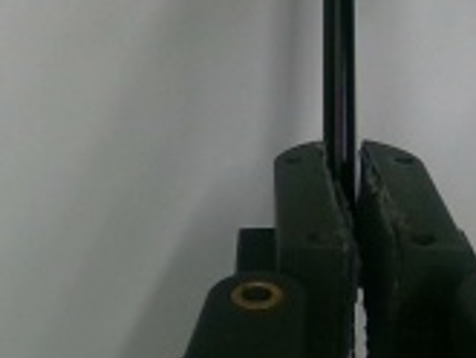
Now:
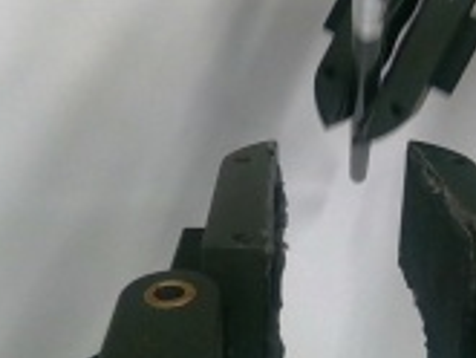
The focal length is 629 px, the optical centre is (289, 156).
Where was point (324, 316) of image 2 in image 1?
out of view
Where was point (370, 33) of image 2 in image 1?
moved
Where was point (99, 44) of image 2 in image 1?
out of view
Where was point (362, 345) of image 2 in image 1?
out of view
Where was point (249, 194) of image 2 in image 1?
on the gripper
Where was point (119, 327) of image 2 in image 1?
on the gripper
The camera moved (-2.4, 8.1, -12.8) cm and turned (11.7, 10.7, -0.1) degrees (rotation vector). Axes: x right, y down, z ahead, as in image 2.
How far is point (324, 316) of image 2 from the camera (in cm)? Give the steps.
Match in image 1: out of view, so can't triangulate
Depth by eye ≈ 21.1 cm
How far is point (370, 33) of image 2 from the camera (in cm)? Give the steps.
Match in image 1: it moved, so can't triangulate
Depth by eye ≈ 13.3 cm
